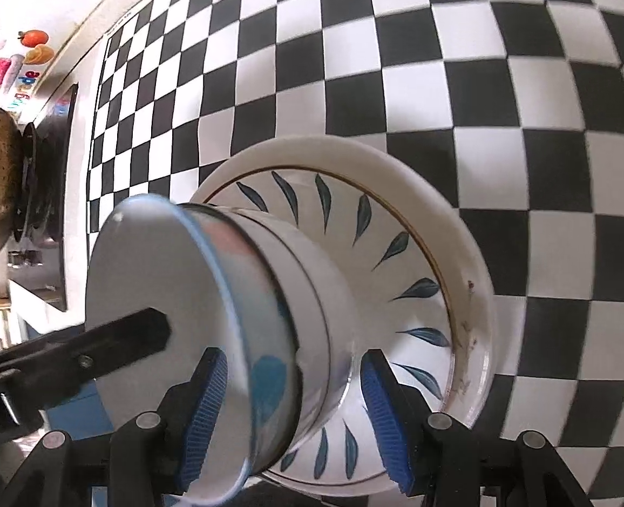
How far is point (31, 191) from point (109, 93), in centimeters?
About 18.8 cm.

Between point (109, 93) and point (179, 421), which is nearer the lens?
Point (179, 421).

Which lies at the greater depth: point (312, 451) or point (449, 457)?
Point (312, 451).

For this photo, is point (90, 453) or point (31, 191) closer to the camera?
Point (90, 453).

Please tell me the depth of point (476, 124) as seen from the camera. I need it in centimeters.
About 13.3 cm.

